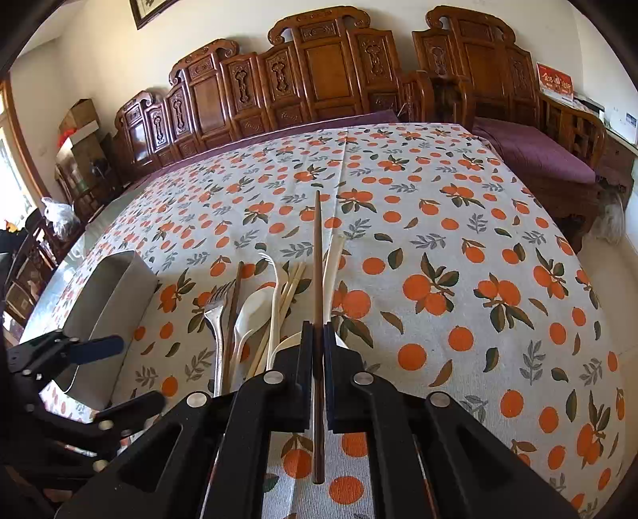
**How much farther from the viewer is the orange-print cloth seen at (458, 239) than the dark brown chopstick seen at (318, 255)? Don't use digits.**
two inches

